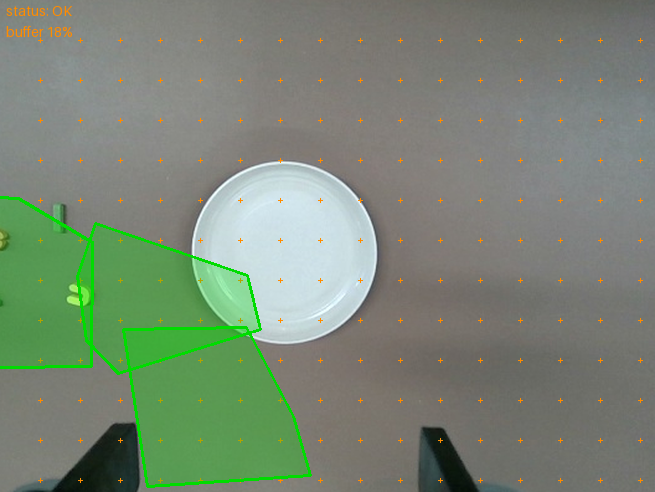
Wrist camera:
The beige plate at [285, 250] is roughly 20 cm across.
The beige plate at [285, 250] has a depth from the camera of 54 cm.
